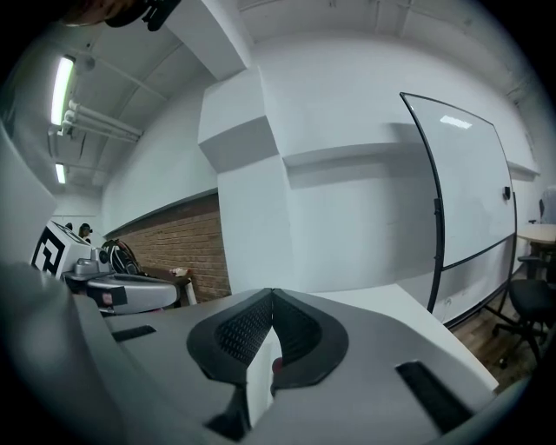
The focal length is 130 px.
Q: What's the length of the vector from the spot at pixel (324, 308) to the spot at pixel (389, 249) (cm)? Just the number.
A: 87.3
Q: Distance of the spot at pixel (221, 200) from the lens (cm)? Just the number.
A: 73.2
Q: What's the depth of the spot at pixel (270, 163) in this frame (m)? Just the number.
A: 0.642
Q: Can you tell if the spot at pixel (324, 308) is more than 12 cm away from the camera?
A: Nope
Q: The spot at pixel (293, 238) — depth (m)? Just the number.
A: 0.647
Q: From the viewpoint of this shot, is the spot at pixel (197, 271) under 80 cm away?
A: Nope
